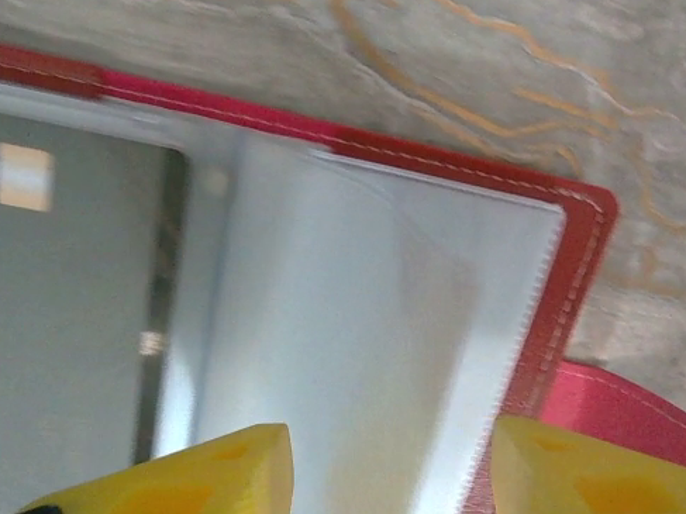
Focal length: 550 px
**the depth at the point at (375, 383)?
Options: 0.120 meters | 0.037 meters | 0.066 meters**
0.120 meters

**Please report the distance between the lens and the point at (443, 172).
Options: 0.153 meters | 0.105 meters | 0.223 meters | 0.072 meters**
0.105 meters

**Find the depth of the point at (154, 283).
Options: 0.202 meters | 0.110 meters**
0.110 meters

